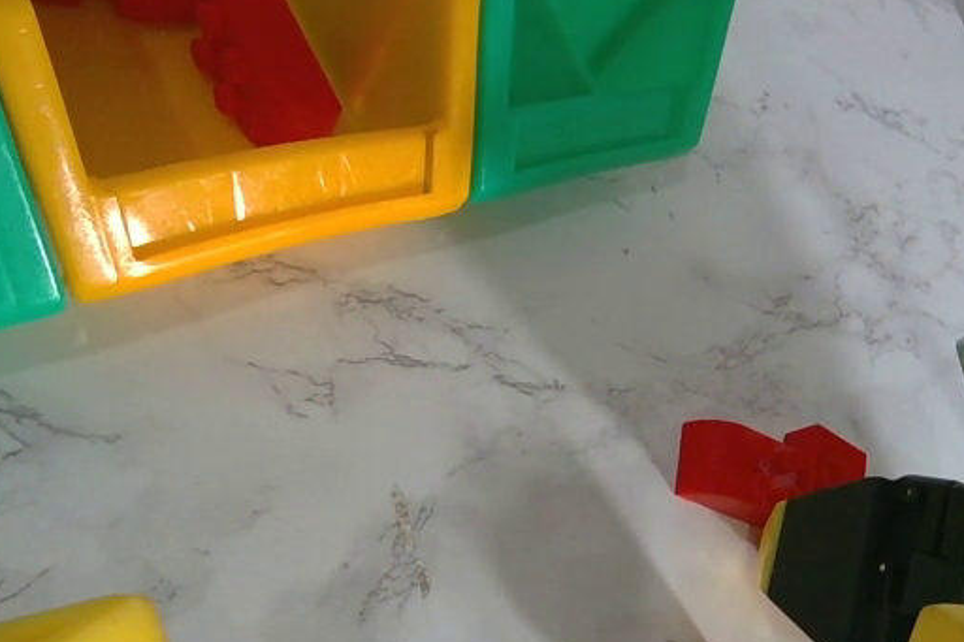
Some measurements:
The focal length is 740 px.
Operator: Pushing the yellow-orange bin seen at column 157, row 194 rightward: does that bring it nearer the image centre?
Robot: Yes
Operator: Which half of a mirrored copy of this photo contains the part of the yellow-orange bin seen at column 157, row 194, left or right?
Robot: Right
